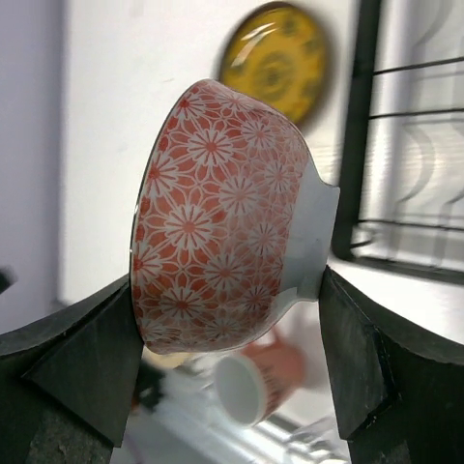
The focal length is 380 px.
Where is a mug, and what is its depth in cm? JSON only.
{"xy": [257, 377], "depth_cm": 34.0}
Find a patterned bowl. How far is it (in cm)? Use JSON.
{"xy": [234, 215], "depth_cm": 11.1}
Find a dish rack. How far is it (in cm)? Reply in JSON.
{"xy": [445, 178], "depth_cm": 30.3}
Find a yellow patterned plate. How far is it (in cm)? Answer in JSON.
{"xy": [275, 57], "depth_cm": 41.7}
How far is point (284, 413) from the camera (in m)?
0.426
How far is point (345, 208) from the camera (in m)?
0.320
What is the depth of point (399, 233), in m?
0.334
